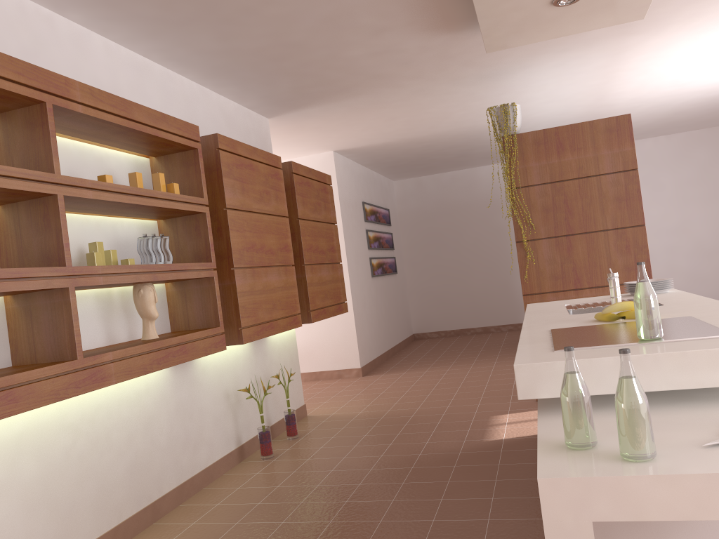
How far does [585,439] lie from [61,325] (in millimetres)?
1831

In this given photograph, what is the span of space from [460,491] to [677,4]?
124 inches

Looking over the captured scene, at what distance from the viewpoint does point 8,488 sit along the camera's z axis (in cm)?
234

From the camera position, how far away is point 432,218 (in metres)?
9.57

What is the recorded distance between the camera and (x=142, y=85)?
351cm

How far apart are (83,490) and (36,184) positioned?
136 cm

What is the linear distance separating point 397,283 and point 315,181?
421 cm

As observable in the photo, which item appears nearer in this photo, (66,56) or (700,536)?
(700,536)

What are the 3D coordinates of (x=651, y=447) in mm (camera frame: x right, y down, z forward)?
(599, 365, 1278)

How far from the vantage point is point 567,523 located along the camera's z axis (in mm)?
1250

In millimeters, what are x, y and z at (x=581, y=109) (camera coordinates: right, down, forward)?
(2262, -1633, 6339)

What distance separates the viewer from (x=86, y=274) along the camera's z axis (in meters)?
2.36

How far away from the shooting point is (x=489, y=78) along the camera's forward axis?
4.85 m

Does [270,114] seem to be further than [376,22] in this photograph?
Yes

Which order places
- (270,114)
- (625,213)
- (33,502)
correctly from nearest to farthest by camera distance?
1. (33,502)
2. (625,213)
3. (270,114)

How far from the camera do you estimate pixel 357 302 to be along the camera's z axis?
6986mm

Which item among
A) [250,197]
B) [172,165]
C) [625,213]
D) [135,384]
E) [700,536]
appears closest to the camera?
[700,536]

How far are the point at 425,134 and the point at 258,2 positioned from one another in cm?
372

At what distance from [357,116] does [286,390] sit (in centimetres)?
249

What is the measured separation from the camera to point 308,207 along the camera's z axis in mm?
4784

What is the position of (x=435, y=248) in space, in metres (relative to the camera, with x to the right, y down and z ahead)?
(1.17, -0.32, 9.56)

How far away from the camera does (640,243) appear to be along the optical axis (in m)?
4.42

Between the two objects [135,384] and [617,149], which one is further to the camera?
[617,149]
